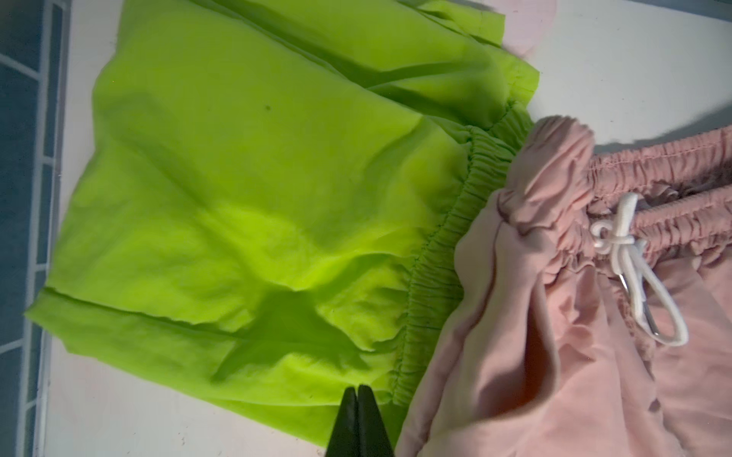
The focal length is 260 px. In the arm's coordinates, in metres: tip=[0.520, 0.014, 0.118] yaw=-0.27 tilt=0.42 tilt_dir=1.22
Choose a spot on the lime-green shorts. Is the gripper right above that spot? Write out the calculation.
Lime-green shorts: at (237, 198)
Spot straight below the gripper: (351, 331)
Offset right in the image ≈ -0.068 m
Offset up in the image ≈ 0.076 m
Image right, in the arm's axes = (cos(yaw), sin(yaw)) = (cos(-0.27), sin(-0.27)) = (0.964, -0.267)
Image up, in the arm's axes = (-sin(yaw), cos(yaw)) = (0.267, 0.964)
Move = offset right × image right + offset up × image up = -0.068 × (0.964, -0.267) + 0.076 × (0.267, 0.964) = (-0.045, 0.091) m
Target = tip + move = (0.520, 0.014) + (-0.045, 0.091) = (0.475, 0.105) m
Distance to move = √((-0.045)² + 0.091²) = 0.102 m
Lined up (within 0.02 m)? 0.102 ≥ 0.02, so no
